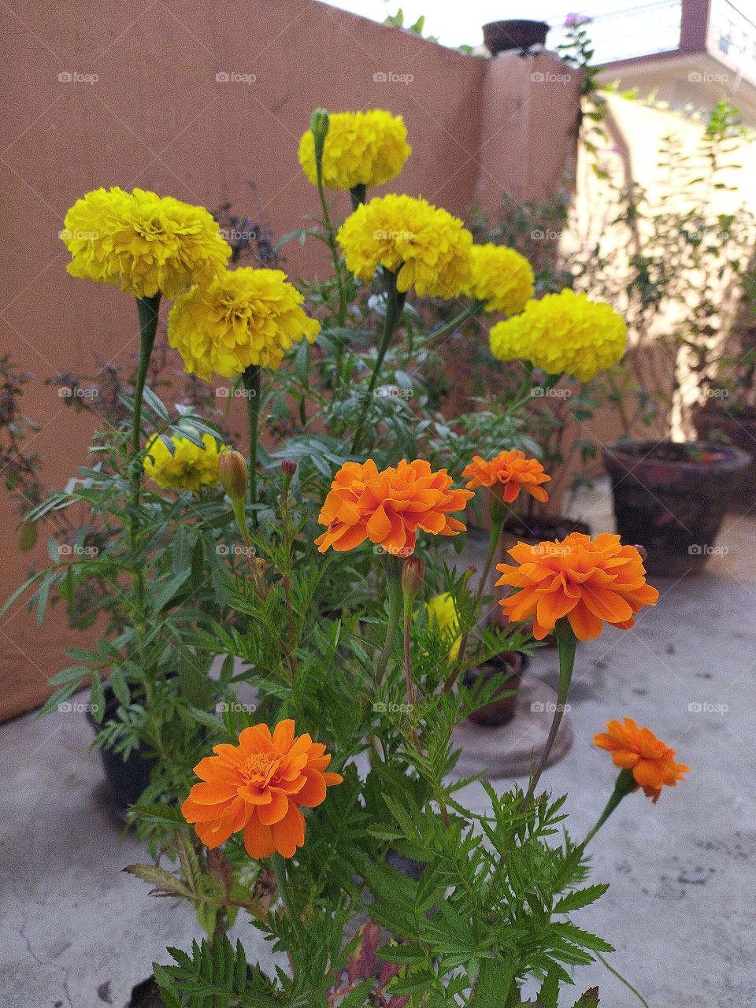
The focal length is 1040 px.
Operator: Find out if the orange marigold flower located at column 576, row 585 is farther than 20 centimetres from the camera
Answer yes or no.
Robot: Yes
Operator: Between the yellow marigold flower located at column 143, row 241 and the spot at pixel column 461, row 857, which is nearer the lens?
Robot: The spot at pixel column 461, row 857
Operator: Need depth of the green stem located at column 484, row 579 from the camera. (Unit: centimetres)
Robot: About 54.0 centimetres
Operator: Which is more close to camera, the spot at pixel column 616, row 594 or the spot at pixel column 199, row 322?
Robot: The spot at pixel column 616, row 594
Operator: Tell me how far into the scene the spot at pixel column 409, row 500 sits, measured from the camera. (Unit: centimetres)
Robot: About 44.2 centimetres
Operator: The green stem located at column 484, row 579 from the yellow marigold flower located at column 143, row 241, distance, in centimetres?
Robot: About 25.6 centimetres
